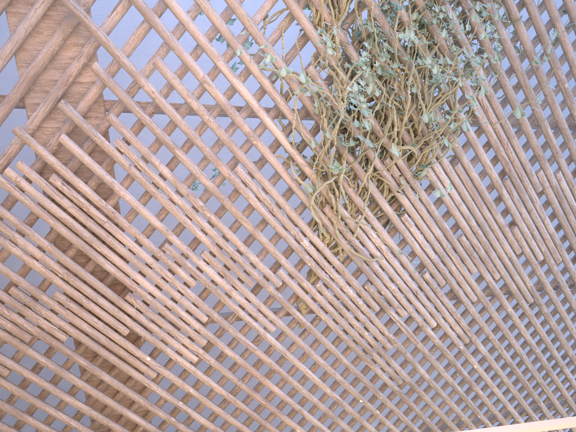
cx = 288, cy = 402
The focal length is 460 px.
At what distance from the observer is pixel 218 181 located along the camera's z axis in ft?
5.81

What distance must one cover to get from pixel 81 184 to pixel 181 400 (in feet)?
3.00

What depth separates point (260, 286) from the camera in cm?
198

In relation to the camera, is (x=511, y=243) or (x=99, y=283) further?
(x=511, y=243)

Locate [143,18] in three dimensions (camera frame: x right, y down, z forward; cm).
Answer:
(-82, -218, 263)

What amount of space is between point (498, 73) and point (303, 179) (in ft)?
2.98

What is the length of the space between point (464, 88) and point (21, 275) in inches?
74.5

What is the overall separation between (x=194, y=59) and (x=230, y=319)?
922 mm

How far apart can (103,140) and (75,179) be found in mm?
158

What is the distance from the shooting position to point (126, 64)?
1.49 meters

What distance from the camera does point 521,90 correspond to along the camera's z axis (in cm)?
326

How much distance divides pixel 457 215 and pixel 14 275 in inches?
72.4

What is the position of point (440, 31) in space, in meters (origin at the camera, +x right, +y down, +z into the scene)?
(0.57, -1.39, 1.74)

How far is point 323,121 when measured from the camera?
175 centimetres

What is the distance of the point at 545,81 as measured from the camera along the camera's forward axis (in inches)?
78.7

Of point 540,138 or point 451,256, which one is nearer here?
point 451,256

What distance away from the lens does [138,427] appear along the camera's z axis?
2.05 metres

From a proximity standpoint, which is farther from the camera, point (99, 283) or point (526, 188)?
point (526, 188)

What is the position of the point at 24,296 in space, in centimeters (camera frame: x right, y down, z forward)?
(-94, -38, 165)

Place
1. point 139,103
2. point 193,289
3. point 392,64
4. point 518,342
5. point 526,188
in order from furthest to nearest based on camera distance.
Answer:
point 518,342, point 193,289, point 526,188, point 392,64, point 139,103

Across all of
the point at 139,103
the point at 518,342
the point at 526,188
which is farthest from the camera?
the point at 518,342

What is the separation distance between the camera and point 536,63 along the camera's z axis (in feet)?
6.30

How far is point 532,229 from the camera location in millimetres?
2275
